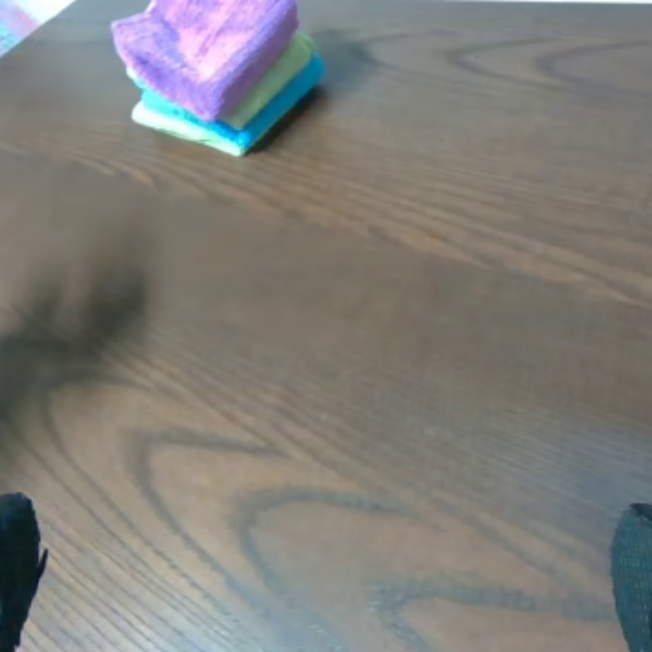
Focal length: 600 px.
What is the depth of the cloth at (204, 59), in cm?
56.1
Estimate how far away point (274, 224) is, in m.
0.501
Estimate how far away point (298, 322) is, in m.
0.431
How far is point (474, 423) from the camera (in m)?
0.350
